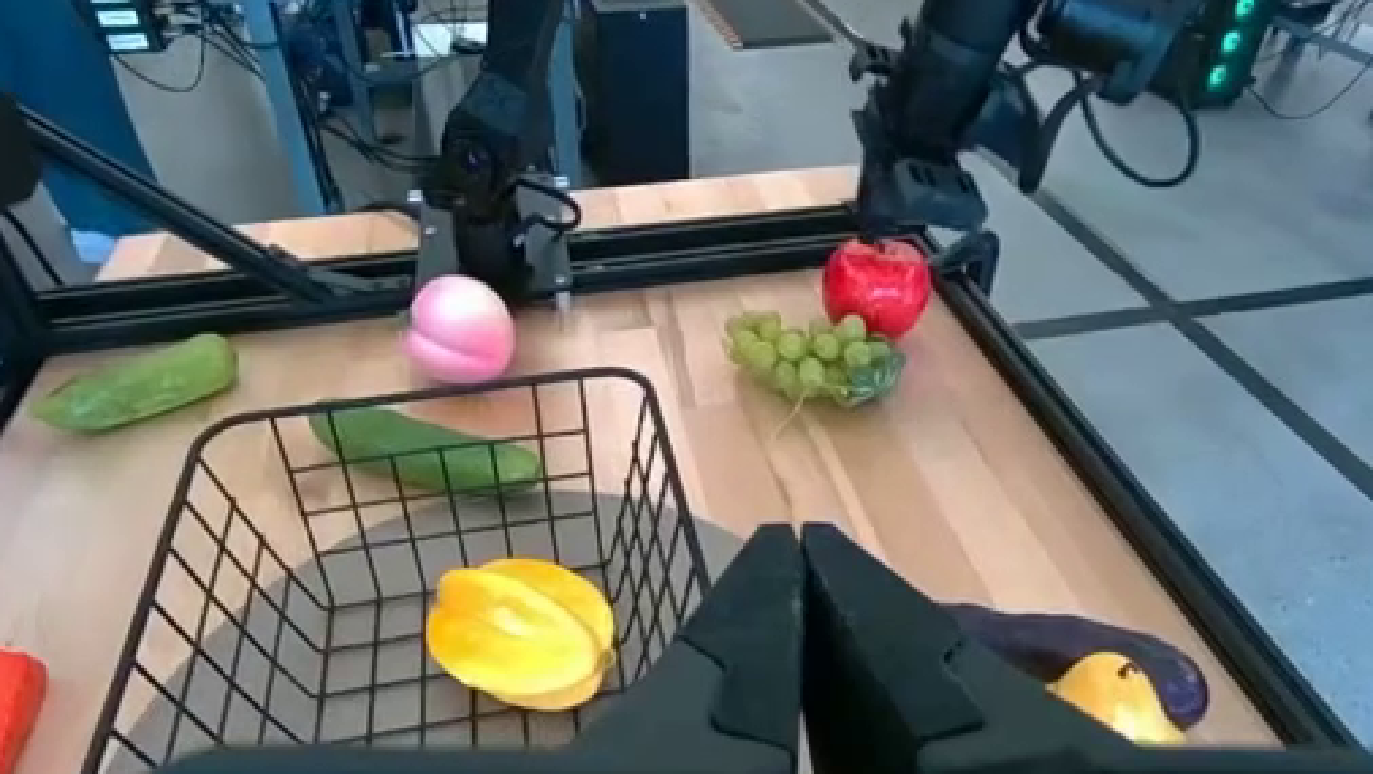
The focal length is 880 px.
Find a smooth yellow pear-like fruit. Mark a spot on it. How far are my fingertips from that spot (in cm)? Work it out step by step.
Where the fingertips would meet: pixel (781, 571), depth ≈ 10.9 cm
Smooth yellow pear-like fruit: pixel (1108, 688), depth ≈ 36.1 cm
Ahead = object depth − fingertip depth = 36.1 − 10.9 = 25.2 cm
Right of the fingertips ≈ 16.1 cm
Down from the fingertips ≈ 9.2 cm
Straight-line distance = √(ahead² + right² + down²) = √(25.2² + 16.1² + 9.2²) = 31.3 cm
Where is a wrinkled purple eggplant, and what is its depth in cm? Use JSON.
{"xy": [1040, 642], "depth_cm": 44.3}
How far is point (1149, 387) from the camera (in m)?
2.013
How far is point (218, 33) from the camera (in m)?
1.894
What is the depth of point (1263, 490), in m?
1.752
